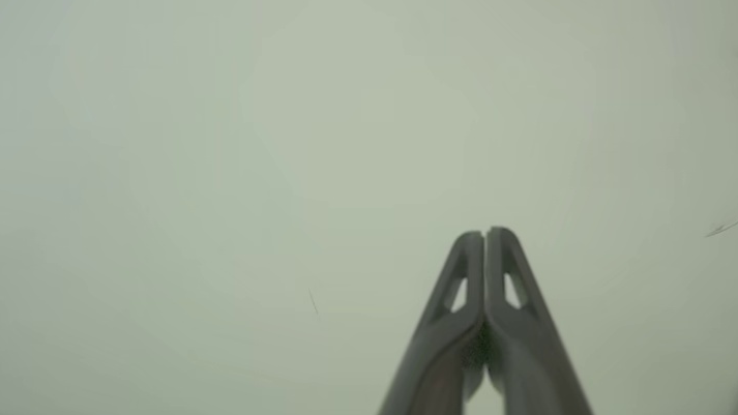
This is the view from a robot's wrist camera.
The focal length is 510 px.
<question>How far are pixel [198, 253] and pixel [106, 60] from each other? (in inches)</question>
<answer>12.8 in</answer>
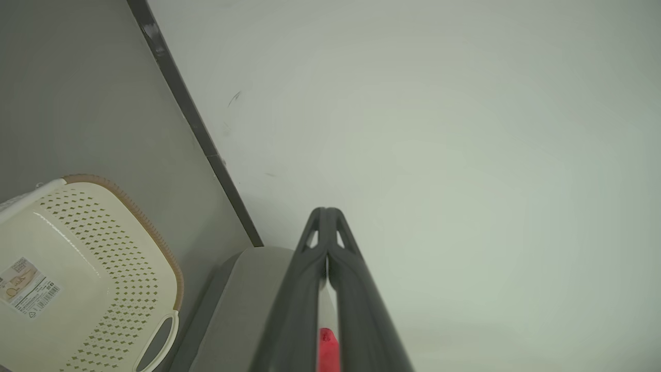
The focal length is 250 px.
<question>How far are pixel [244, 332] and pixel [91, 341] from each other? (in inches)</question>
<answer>11.3 in</answer>
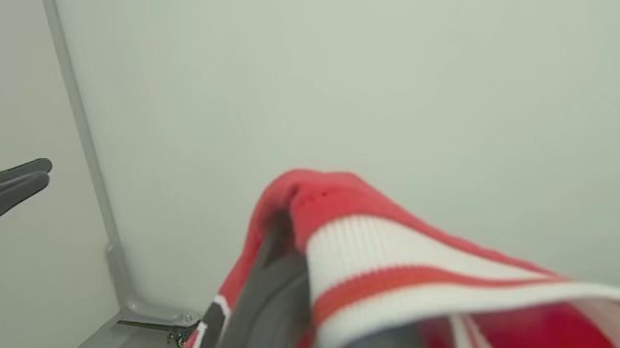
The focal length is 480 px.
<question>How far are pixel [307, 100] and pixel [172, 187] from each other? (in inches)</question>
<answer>15.4 in</answer>
